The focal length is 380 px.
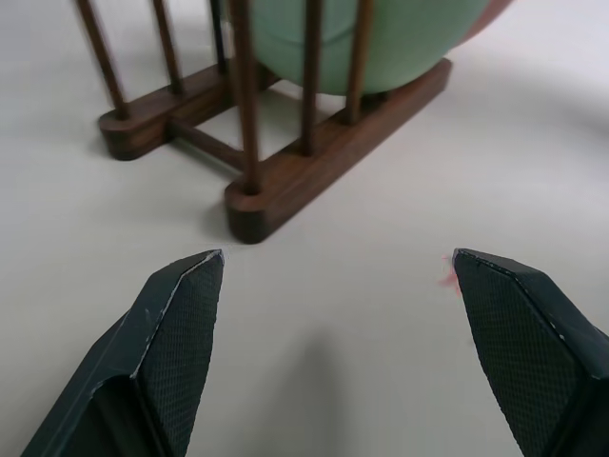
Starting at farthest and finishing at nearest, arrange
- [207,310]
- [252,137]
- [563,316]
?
[252,137]
[207,310]
[563,316]

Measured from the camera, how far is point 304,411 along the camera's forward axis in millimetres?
117

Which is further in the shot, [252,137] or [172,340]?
[252,137]

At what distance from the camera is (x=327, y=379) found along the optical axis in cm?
12.5

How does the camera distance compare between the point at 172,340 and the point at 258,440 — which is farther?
the point at 258,440

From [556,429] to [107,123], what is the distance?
0.718 ft

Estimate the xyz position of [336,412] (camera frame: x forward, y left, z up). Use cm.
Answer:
(11.8, -1.0, -5.7)

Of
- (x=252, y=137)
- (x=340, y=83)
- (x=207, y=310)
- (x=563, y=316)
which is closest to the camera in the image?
(x=563, y=316)

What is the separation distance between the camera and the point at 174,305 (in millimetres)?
70

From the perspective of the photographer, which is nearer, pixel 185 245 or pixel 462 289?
pixel 462 289

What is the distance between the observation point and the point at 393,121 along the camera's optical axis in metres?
0.227

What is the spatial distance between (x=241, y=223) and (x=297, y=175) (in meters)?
0.035

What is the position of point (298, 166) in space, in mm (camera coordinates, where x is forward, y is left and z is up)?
(178, 3, 30)

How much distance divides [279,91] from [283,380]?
0.204m

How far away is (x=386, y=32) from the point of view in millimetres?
171

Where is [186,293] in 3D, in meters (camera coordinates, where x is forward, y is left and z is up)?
(0.077, 0.024, -0.013)

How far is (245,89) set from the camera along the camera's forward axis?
13.0cm

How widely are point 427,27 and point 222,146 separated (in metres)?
0.112

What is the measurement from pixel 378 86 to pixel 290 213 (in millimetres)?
89

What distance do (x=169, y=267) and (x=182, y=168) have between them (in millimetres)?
131

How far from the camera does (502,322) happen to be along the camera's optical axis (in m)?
0.079

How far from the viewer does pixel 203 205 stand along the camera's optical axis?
0.182 meters

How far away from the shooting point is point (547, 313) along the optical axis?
2.61 inches
